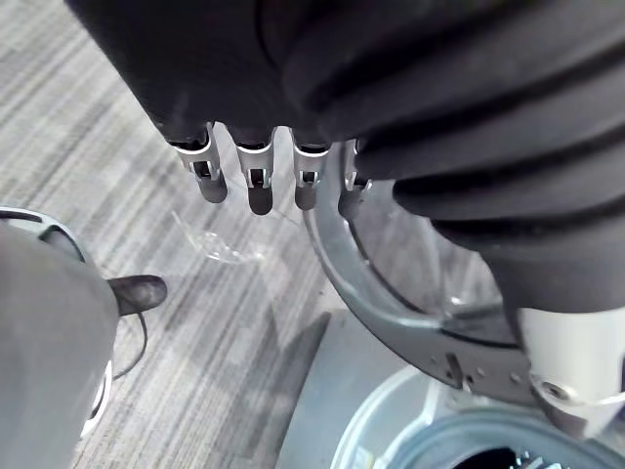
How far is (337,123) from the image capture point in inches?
2.58

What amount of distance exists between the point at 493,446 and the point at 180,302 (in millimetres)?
524

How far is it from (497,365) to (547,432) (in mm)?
134

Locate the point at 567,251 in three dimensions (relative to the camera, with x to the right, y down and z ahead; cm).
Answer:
(5.5, 0.2, 6.6)

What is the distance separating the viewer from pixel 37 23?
1.737 feet

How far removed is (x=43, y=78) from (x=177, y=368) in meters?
0.572

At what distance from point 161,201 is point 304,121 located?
1.893 ft

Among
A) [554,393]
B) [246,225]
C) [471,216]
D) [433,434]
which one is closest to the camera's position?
[471,216]

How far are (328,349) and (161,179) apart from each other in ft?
1.623

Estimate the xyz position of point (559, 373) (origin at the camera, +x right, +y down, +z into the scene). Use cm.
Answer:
(9.2, 5.0, 11.4)

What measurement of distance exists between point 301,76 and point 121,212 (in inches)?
23.40

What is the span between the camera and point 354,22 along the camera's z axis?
0.047 m

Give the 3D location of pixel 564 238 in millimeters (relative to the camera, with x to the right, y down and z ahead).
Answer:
(53, -1, 64)

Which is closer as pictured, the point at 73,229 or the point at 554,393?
the point at 554,393

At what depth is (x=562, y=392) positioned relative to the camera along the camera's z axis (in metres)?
0.119

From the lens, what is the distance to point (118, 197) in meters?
0.537

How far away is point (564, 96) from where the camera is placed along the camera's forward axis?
0.046 m

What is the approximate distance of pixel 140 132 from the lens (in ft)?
1.864

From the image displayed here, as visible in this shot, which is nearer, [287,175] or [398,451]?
[398,451]

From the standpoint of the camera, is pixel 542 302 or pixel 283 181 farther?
pixel 283 181

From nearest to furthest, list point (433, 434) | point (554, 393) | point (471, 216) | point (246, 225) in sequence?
1. point (471, 216)
2. point (554, 393)
3. point (433, 434)
4. point (246, 225)

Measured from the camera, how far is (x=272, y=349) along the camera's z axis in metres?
0.615

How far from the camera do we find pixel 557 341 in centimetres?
10.4
